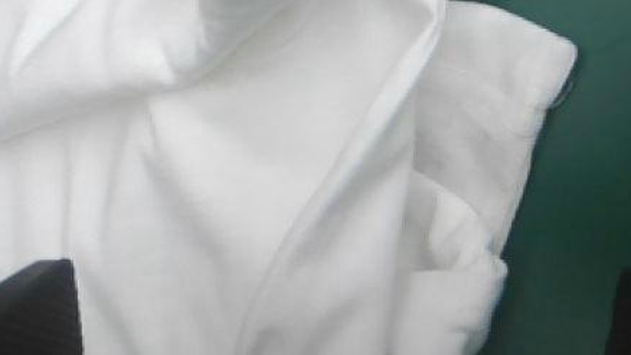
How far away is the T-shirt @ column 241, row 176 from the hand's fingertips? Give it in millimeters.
62 mm
